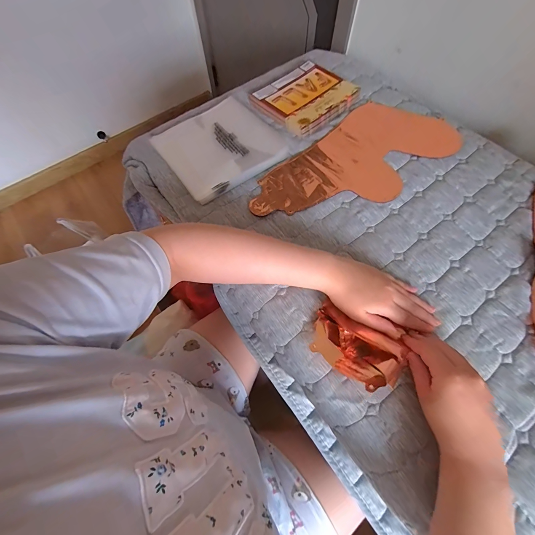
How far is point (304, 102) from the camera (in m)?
0.579
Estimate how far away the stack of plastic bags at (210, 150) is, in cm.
53.1
